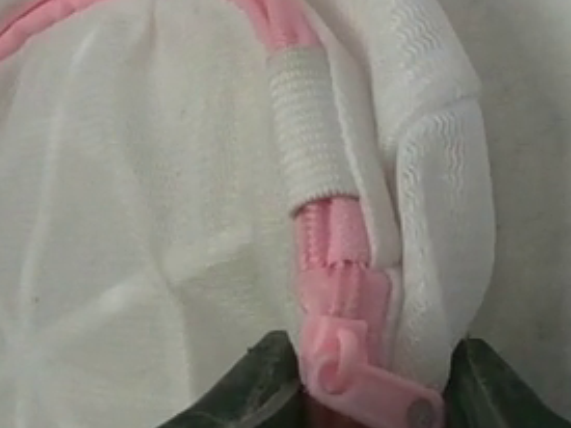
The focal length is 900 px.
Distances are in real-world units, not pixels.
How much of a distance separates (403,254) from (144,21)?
0.084 m

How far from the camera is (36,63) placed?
20.7 cm

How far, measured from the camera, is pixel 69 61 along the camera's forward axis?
0.198 meters

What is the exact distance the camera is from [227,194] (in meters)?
0.171

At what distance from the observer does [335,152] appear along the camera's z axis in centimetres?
13.4

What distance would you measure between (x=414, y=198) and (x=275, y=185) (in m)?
0.040

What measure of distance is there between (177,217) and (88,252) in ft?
0.085

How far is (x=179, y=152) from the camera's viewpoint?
0.587 ft

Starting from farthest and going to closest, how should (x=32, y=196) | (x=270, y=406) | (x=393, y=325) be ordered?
(x=32, y=196), (x=393, y=325), (x=270, y=406)

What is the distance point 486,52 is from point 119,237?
83mm

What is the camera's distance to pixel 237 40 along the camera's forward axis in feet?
0.557

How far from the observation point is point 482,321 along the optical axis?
15.0 centimetres

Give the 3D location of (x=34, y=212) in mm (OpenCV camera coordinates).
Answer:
(-54, 0, 204)

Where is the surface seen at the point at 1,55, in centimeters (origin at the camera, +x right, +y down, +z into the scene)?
(-6.4, -3.6, 21.6)

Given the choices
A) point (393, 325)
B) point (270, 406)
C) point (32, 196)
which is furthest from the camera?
point (32, 196)

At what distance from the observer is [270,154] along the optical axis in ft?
0.538

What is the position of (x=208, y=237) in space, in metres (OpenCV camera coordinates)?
(-0.014, 0.005, 0.173)

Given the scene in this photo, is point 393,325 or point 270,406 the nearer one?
point 270,406

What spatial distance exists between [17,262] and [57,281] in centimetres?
1.4

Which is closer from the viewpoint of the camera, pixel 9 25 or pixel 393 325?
pixel 393 325

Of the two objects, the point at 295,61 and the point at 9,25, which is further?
the point at 9,25

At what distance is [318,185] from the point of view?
13.2 centimetres

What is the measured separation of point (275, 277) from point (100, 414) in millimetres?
54
